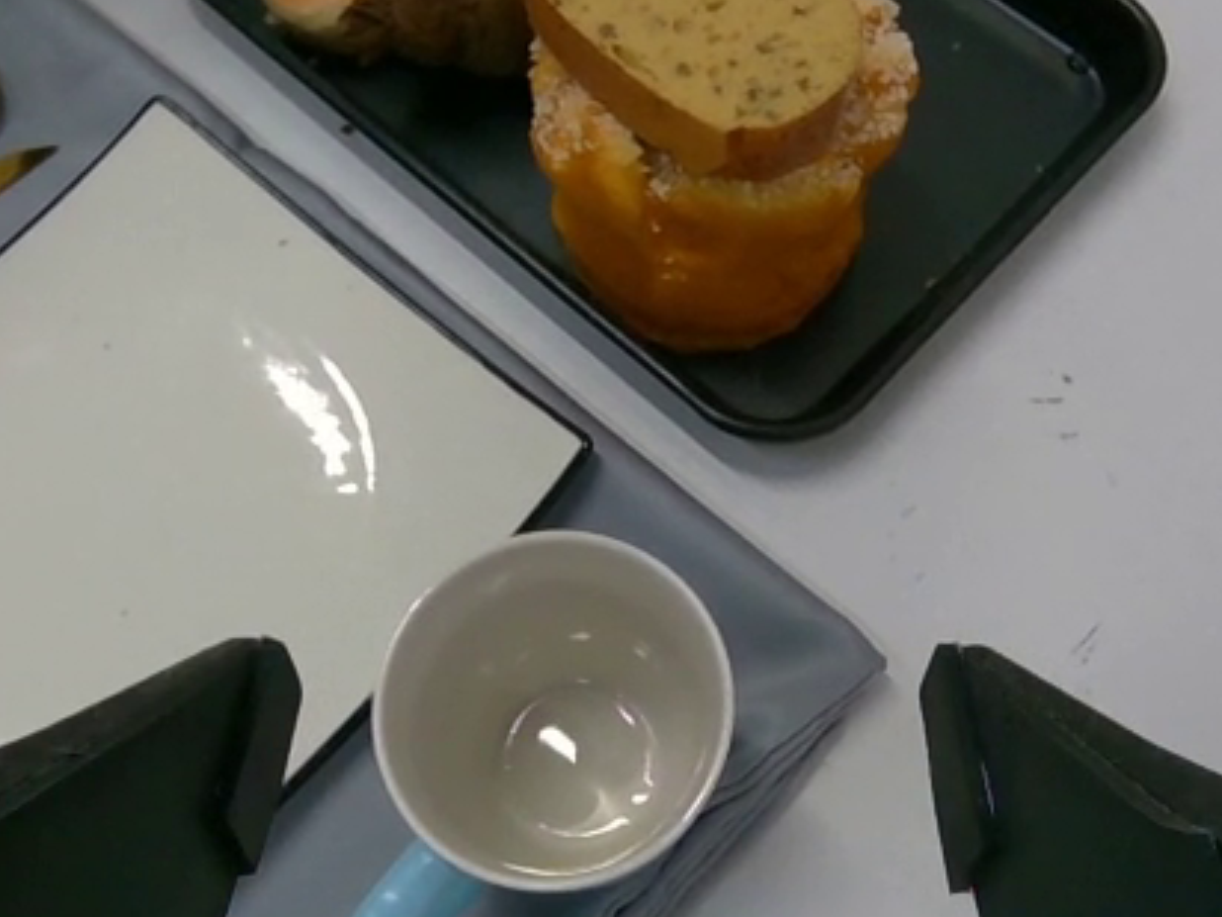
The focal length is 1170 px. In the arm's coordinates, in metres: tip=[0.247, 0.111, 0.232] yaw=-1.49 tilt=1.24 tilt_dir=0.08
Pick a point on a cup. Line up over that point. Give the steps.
Cup: at (553, 704)
Where the gripper would land: (628, 835)
Offset right in the picture ≈ -0.023 m
Offset up in the picture ≈ 0.039 m
Picture right, in the arm's axes = (cos(yaw), sin(yaw)) = (cos(-1.49), sin(-1.49)) = (0.081, -0.997)
Picture up, in the arm's axes = (-sin(yaw), cos(yaw)) = (0.997, 0.081)
Move = offset right × picture right + offset up × picture up = -0.023 × (0.081, -0.997) + 0.039 × (0.997, 0.081) = (0.037, 0.026) m
Goal = tip + move = (0.247, 0.111) + (0.037, 0.026) = (0.284, 0.137) m
Length of the move = √(0.037² + 0.026²) = 0.045 m
Lined up before the move (within 0.02 m)? 0.045 ≥ 0.02, so no
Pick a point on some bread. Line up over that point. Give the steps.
Bread: at (704, 22)
Where the gripper would land: (628, 835)
Offset right in the picture ≈ 0.020 m
Offset up in the picture ≈ 0.212 m
Picture right, in the arm's axes = (cos(yaw), sin(yaw)) = (cos(-1.49), sin(-1.49)) = (0.081, -0.997)
Picture up, in the arm's axes = (-sin(yaw), cos(yaw)) = (0.997, 0.081)
Move = offset right × picture right + offset up × picture up = 0.020 × (0.081, -0.997) + 0.212 × (0.997, 0.081) = (0.213, -0.003) m
Goal = tip + move = (0.247, 0.111) + (0.213, -0.003) = (0.460, 0.108) m
Length of the move = √(0.213² + (-0.003)²) = 0.213 m
Lined up before the move (within 0.02 m)? 0.213 ≥ 0.02, so no
